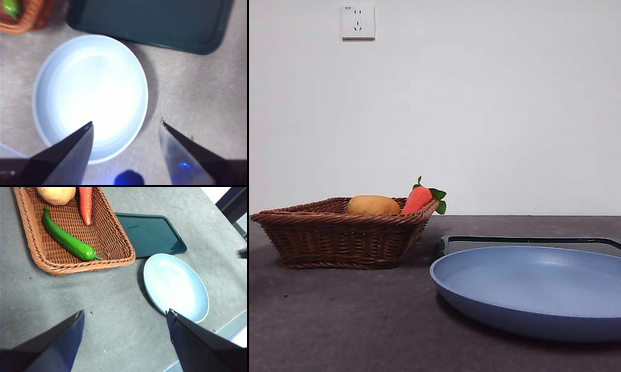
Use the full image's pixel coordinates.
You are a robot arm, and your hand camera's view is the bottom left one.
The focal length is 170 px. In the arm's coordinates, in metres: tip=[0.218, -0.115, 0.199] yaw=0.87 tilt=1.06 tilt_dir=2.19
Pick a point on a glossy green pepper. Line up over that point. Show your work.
Glossy green pepper: at (69, 241)
Spot straight below the gripper: (76, 366)
Gap right in the picture: about -0.059 m
Gap up in the picture: about 0.207 m
Picture right, in the arm's axes = (cos(yaw), sin(yaw)) = (cos(0.87), sin(0.87)) = (0.645, 0.764)
Picture up, in the arm's axes = (-sin(yaw), cos(yaw)) = (-0.764, 0.645)
Move = gap right * picture right + gap up * picture up = -0.059 * (0.645, 0.764) + 0.207 * (-0.764, 0.645) = (-0.196, 0.088) m
Goal = tip + move = (0.218, -0.115) + (-0.196, 0.088) = (0.022, -0.027) m
Length of the move = sqrt((-0.196)^2 + 0.088^2) = 0.215 m
Lined up already (within 0.02 m)? 0.215 >= 0.02, so no
